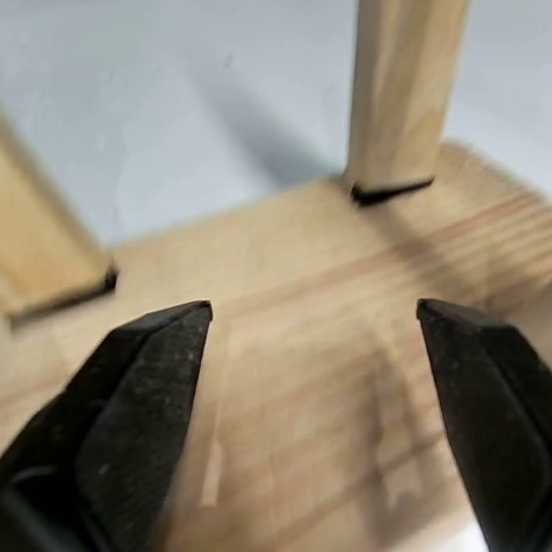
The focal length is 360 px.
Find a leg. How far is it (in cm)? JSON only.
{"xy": [410, 25], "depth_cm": 13.6}
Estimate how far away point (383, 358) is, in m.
0.119
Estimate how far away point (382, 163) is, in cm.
17.4
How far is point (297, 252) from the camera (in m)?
0.154
